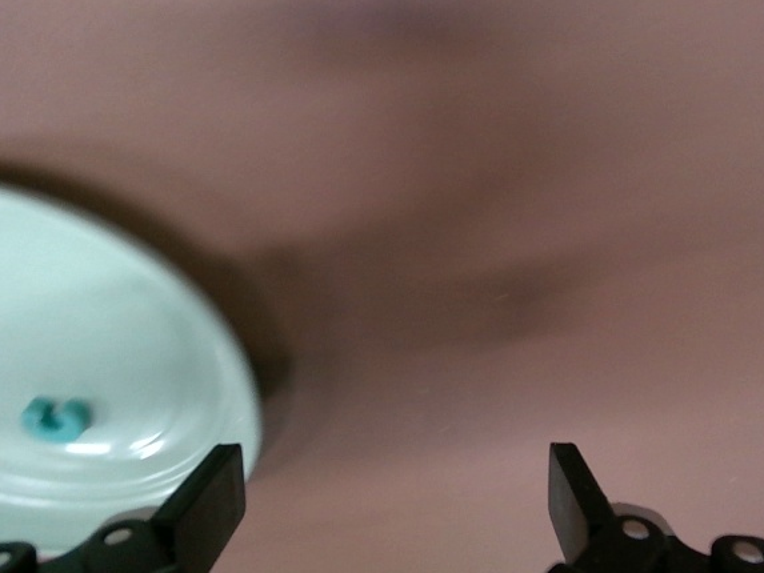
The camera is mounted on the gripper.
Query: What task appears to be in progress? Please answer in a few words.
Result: Possibly moving a small teal object and a dish
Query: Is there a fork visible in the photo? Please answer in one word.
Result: No
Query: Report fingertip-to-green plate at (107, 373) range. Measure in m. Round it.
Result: around 0.15 meters
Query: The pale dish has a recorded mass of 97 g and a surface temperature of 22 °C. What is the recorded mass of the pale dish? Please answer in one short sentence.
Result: The recorded mass of the pale dish is 97 g.
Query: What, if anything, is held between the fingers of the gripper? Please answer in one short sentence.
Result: The gripper is not holding anything between its fingers.
